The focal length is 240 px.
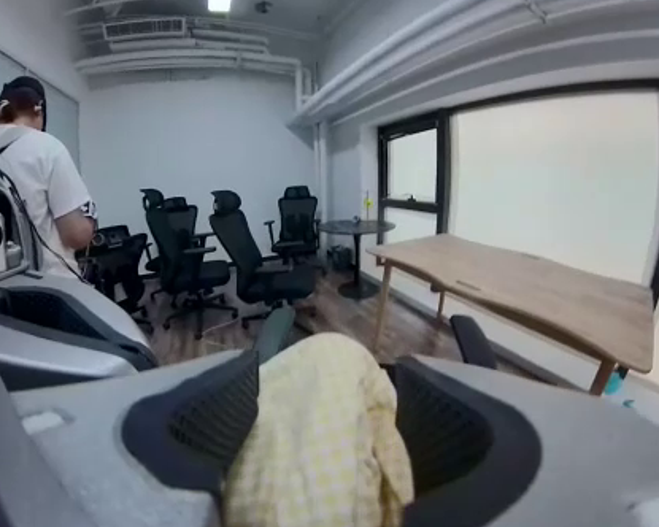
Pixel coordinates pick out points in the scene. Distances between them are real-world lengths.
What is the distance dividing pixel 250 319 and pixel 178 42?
125.25 inches

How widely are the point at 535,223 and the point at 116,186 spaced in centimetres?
447.0

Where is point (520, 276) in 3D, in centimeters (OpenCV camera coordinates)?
(92.5, 8.5, 101.1)

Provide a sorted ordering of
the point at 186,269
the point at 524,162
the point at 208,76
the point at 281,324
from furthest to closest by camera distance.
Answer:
1. the point at 208,76
2. the point at 186,269
3. the point at 524,162
4. the point at 281,324

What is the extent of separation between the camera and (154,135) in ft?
8.063

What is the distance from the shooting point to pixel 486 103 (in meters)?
1.471

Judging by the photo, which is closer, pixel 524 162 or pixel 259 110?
pixel 524 162

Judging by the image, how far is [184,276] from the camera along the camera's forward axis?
1.896m

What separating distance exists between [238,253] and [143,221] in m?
2.169

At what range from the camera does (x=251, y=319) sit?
2183mm

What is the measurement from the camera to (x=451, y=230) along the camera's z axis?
2146mm

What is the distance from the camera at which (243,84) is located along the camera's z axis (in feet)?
8.934

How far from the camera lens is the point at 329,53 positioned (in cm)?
251.9

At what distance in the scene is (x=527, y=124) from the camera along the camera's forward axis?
1271 mm

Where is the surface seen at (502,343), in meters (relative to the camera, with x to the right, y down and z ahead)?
(1.355, 0.655, 1.655)

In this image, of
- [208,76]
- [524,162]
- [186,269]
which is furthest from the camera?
[208,76]

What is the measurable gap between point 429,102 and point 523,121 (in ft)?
2.551

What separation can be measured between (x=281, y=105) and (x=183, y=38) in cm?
161.1

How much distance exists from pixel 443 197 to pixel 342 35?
7.646 feet

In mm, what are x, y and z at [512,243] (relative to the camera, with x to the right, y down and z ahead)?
(1431, -126, 1639)

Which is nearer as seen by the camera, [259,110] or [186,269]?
[186,269]

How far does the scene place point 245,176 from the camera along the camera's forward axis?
3.167 meters

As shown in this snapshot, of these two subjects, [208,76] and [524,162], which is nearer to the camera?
[524,162]
